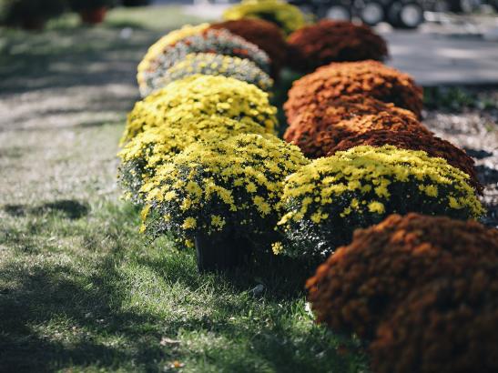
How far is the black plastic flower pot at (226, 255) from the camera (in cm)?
480.5
